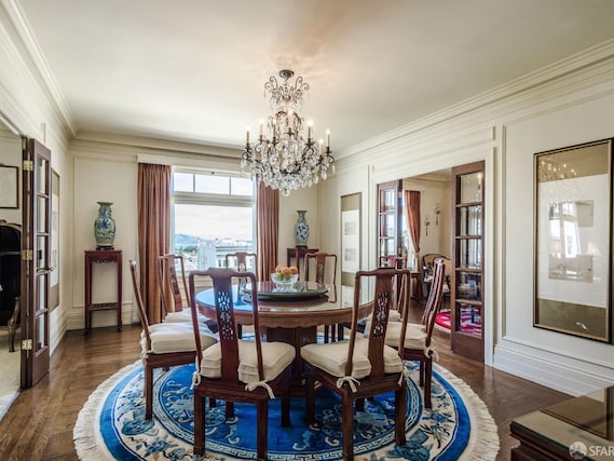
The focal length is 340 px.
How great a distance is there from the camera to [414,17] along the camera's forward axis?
2274 millimetres

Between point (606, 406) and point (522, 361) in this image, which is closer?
point (606, 406)

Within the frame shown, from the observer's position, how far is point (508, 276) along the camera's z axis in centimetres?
345

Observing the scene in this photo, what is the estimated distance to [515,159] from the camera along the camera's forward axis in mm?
3401

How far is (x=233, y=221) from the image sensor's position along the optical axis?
594cm

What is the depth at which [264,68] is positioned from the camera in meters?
2.94

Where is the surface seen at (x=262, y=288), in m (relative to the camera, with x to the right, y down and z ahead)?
(-0.41, 0.54, 3.18)

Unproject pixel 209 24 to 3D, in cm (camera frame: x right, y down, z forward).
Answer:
(-66, -140, 232)

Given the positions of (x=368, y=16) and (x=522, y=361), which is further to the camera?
(x=522, y=361)

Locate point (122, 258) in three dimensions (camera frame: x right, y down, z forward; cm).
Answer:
(-270, 41, 495)

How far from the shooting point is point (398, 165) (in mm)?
4815

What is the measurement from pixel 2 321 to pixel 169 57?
4.01 meters

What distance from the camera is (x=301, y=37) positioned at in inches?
97.6

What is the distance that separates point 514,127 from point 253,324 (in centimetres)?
312

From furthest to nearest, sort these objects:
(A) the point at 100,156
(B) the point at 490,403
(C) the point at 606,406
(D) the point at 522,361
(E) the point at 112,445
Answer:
(A) the point at 100,156 > (D) the point at 522,361 > (B) the point at 490,403 > (E) the point at 112,445 > (C) the point at 606,406

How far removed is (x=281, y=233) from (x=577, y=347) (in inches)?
174

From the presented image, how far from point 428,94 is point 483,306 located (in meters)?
2.26

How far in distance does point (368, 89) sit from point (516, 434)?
312 cm

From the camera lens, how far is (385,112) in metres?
4.04

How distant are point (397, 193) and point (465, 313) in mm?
1783

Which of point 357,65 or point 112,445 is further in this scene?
point 357,65

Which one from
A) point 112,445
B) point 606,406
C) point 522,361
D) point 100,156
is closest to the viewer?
point 606,406

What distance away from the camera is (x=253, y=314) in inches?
80.5
